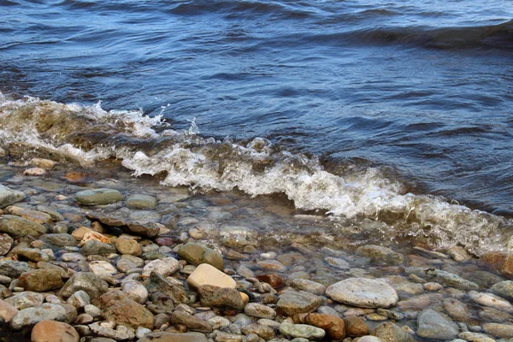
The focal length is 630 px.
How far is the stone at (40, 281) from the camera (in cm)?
331.4
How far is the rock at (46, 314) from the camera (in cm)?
294.1
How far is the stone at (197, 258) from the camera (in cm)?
392.2
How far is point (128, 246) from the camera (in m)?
4.000
